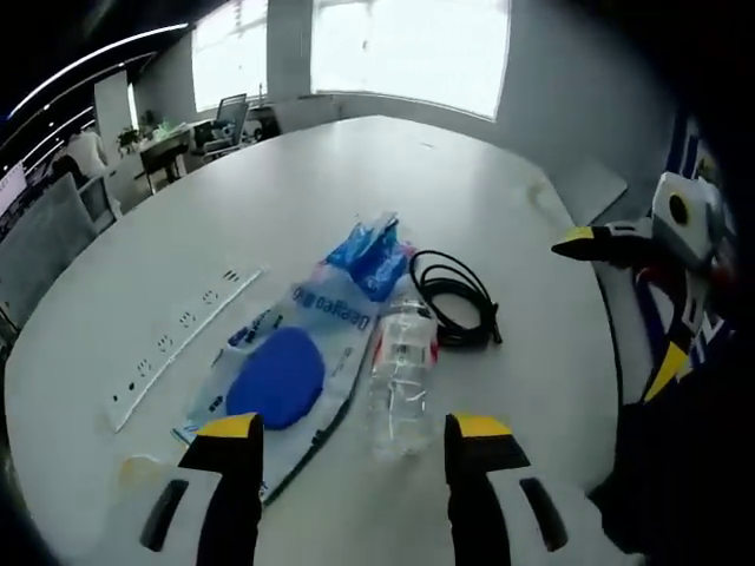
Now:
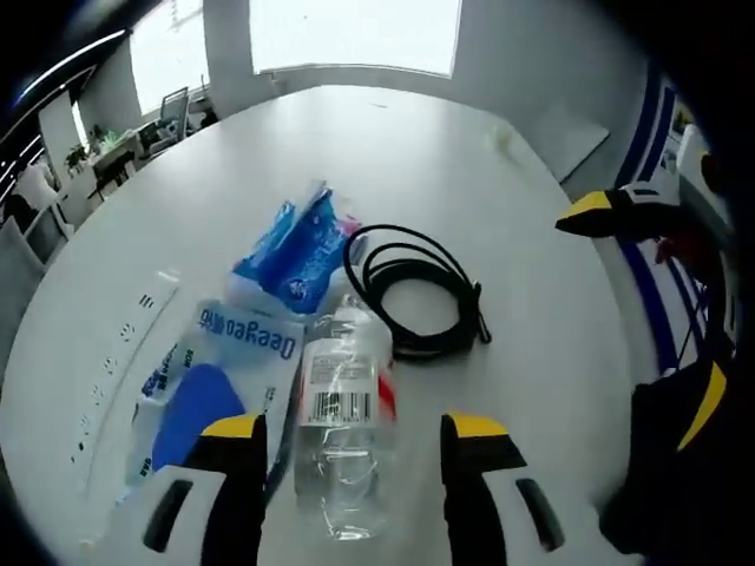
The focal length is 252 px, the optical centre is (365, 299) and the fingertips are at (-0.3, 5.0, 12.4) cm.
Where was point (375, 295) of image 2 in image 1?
[428, 297]
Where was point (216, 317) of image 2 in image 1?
[307, 294]
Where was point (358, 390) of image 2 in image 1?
[418, 344]
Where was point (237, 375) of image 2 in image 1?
[320, 338]
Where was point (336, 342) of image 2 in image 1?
[406, 316]
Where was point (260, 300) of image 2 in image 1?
[347, 286]
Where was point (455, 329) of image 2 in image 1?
[477, 330]
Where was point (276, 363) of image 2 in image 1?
[353, 332]
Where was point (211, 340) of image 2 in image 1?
[300, 310]
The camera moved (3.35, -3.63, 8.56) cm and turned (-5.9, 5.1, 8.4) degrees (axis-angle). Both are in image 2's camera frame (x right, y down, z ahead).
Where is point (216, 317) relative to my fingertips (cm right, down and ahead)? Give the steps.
Match in image 1: (307, 294)
Lens distortion: too large to triangulate
Depth ≈ 18.6 cm
Right of the camera ≈ -12.6 cm
Down from the camera ≈ 1.6 cm
From the fingertips = (right, down, depth) − fingertips = (-12.6, 1.6, 18.6) − (-0.3, 5.0, 12.4) = (-12.3, -3.4, 6.2) cm
Between the fingers? no
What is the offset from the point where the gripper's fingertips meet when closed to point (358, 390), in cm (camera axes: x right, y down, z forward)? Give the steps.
Match in image 1: (418, 344)
Lens distortion: small
With the camera's turn undone = (418, 344) rotated by (5.9, -5.1, -8.4) degrees = (398, 311)
Disparity in y = 311 − 390 = -79 px
Pixels from centre = 311 − 299 = 12 px
Depth = (focal length × move down − pixels from centre × move ahead) ÷ disparity = (252 × (-3.63) − 12 × 8.56) ÷ (-79) = (-914.76 − 102.72) ÷ (-79) = -1017.48 ÷ (-79) = 12.9 cm
Right of the camera ≈ -0.4 cm
Down from the camera ≈ 4.9 cm
From the fingertips = (right, down, depth) − fingertips = (-0.4, 4.9, 12.9) − (-0.3, 5.0, 12.4) = (-0.1, -0.1, 0.5) cm
Between the fingers? yes
